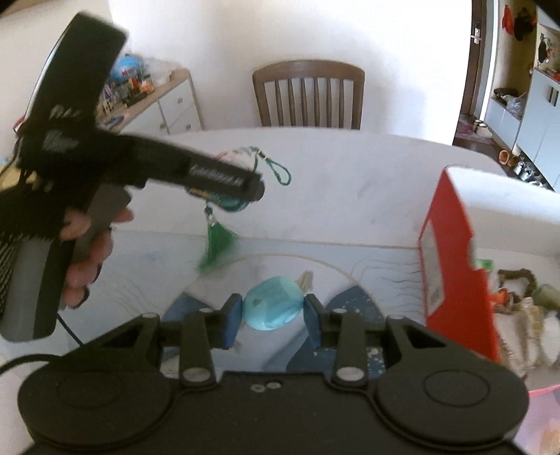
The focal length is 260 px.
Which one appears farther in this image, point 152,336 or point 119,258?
point 119,258

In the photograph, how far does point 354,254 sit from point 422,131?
1142 millimetres

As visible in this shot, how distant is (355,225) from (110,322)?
0.335 m

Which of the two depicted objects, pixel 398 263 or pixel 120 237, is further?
pixel 120 237

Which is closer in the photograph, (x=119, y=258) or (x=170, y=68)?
(x=119, y=258)

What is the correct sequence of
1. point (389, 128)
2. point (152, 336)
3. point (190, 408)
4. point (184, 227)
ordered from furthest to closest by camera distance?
point (389, 128)
point (184, 227)
point (152, 336)
point (190, 408)

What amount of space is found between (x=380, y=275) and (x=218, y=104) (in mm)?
1179

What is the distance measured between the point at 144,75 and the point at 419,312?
1.254 meters

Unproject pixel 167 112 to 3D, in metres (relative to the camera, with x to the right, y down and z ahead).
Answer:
(-0.430, -0.515, 0.908)

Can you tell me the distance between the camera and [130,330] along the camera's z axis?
7.6cm

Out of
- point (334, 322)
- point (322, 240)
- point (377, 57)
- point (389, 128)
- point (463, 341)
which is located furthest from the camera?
point (389, 128)

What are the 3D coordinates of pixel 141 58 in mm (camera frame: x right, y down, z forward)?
(-657, -900, 942)

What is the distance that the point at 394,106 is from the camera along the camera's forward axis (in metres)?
1.006

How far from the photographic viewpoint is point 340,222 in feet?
1.086

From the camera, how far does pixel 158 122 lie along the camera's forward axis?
86.2cm

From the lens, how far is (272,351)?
0.767ft

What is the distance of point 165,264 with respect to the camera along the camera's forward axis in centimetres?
31.9

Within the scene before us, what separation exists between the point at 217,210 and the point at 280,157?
0.511 ft

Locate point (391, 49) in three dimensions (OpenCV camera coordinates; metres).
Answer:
(0.496, -0.800, 0.804)

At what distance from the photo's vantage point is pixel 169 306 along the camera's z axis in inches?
10.95

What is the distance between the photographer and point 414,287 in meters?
0.257

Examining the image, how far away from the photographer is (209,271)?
0.304 meters

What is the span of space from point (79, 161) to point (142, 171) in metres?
0.033
